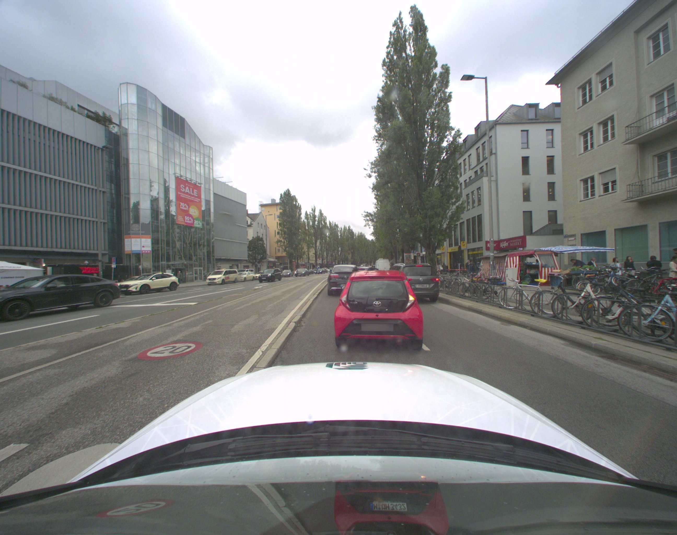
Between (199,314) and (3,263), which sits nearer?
(199,314)

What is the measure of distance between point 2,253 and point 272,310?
114 feet

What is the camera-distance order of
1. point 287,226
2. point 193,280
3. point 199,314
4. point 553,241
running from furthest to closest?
point 287,226
point 193,280
point 553,241
point 199,314

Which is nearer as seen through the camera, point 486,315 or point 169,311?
point 486,315

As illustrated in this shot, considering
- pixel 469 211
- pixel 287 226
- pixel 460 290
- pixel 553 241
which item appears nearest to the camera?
pixel 460 290

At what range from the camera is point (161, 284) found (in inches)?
837

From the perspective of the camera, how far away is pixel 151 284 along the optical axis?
2041cm

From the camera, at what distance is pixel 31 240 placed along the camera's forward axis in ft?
85.4

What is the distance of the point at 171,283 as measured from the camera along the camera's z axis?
22.5 metres

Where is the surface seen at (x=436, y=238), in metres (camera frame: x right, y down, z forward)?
(9.92, -2.84, 26.96)

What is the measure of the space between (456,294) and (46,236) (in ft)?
134

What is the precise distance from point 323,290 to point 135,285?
14746 millimetres

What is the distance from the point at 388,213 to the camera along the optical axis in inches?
1259

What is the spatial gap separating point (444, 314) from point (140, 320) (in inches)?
357

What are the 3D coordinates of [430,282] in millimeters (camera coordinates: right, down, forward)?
(3412, 648, 9937)

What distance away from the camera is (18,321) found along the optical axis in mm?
8903

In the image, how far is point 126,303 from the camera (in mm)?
13045

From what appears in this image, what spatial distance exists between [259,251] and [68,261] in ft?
164

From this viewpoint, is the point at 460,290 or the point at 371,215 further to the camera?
the point at 371,215

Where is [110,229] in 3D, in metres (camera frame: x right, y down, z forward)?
(-30.80, -4.75, 33.47)

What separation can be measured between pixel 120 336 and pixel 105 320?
3.88 m

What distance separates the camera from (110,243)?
33.4m

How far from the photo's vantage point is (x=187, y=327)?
6.36 meters
